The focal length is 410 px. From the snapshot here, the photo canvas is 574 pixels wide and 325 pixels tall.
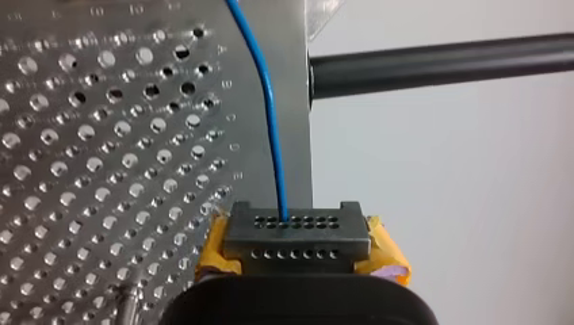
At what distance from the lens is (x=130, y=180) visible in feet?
0.822

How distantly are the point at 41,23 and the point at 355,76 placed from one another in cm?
18.8

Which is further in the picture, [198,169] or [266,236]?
[198,169]

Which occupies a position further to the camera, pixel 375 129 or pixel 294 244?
pixel 375 129

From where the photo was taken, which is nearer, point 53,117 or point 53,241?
point 53,117

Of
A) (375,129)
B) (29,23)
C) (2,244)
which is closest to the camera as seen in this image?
(29,23)

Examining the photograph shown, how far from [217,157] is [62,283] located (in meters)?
0.134

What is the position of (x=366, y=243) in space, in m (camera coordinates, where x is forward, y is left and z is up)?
(0.112, -0.021, -0.019)

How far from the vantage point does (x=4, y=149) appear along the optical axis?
23.0cm

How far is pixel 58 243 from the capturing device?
0.844 ft

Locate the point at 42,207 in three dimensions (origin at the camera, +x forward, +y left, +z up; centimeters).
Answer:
(24.7, 14.8, -2.0)

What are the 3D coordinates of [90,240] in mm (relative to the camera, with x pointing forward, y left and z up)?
(261, 126, -42)

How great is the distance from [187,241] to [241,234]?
171 millimetres

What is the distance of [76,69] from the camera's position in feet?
0.728

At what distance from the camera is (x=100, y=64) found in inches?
8.77

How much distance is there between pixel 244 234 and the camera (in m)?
0.115

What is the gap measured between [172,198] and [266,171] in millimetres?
62

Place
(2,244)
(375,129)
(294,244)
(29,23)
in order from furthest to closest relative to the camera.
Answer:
(375,129)
(2,244)
(29,23)
(294,244)

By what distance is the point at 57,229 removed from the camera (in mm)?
253

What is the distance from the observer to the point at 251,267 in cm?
11.6

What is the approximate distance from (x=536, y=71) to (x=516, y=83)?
0.226 m

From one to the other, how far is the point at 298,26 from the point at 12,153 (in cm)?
17.8

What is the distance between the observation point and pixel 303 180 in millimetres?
274
